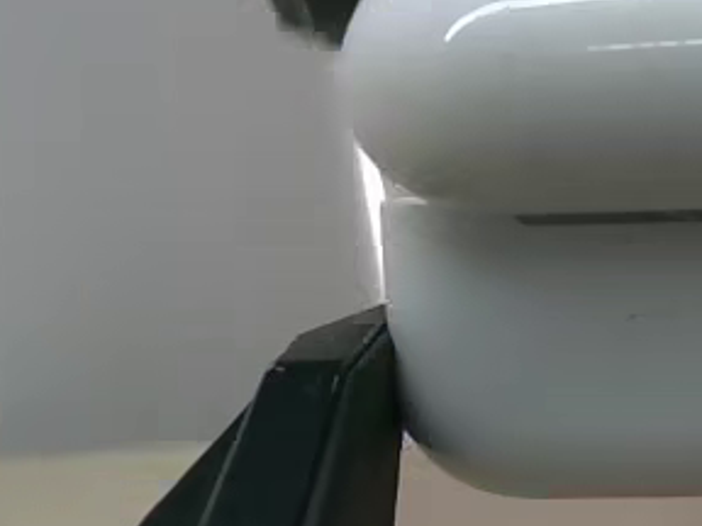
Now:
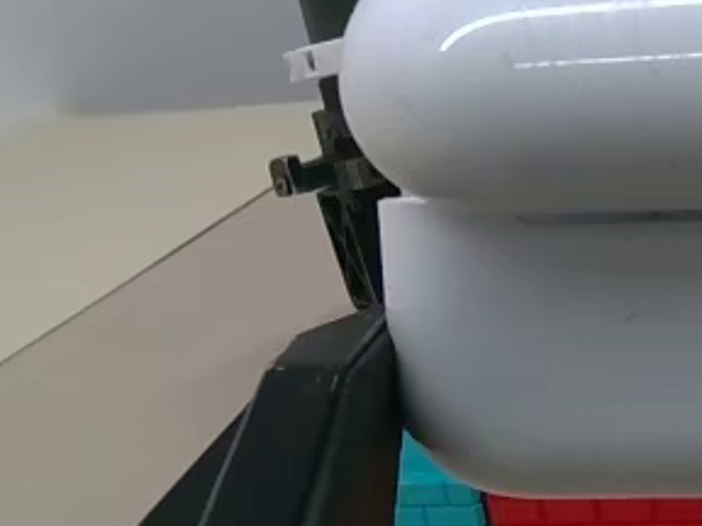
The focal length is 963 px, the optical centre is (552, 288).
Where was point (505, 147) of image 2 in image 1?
moved
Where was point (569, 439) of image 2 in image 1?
moved
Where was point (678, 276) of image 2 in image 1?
moved
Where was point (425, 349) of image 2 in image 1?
moved
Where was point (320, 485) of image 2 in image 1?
on the gripper
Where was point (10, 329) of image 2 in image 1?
out of view
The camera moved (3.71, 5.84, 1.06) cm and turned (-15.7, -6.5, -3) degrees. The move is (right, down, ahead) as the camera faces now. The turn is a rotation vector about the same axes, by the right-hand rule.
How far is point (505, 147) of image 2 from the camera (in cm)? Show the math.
Same point in image 1: it moved, so can't triangulate
Depth ≈ 7.3 cm
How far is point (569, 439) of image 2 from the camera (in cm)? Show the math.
Same point in image 1: it moved, so can't triangulate
Depth ≈ 8.8 cm
